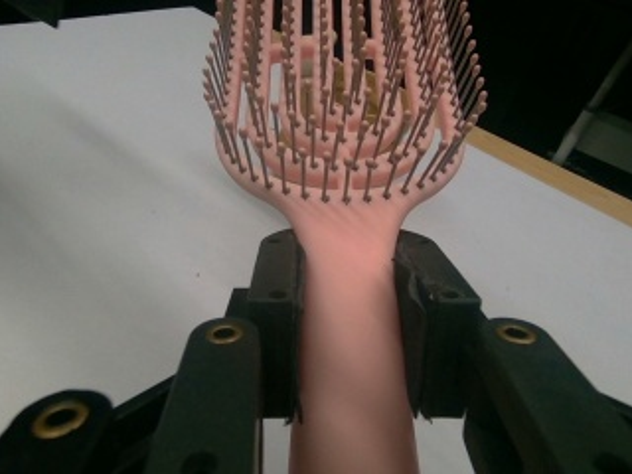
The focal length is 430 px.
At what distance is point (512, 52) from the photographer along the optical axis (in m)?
1.54

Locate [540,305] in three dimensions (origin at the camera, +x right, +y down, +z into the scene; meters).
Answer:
(0.137, 0.042, 0.265)

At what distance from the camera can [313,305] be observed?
3.52 inches

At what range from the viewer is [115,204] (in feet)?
0.86

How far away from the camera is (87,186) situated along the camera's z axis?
0.27m

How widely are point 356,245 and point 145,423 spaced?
54 millimetres

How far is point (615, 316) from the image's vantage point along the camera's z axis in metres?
0.27

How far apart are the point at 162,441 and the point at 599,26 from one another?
5.535ft

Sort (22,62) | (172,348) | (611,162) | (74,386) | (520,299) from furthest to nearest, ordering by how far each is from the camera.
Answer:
(611,162) > (22,62) > (520,299) > (172,348) > (74,386)

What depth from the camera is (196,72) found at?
0.43 m

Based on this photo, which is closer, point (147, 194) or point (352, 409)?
point (352, 409)

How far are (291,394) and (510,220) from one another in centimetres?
29.9

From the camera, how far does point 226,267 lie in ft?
0.79

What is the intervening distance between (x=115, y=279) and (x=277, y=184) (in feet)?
0.53

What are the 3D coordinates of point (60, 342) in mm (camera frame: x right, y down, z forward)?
(-115, 48, 190)

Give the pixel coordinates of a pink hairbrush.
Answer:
[344,109]

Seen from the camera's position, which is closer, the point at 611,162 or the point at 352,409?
the point at 352,409

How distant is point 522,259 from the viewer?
0.968ft
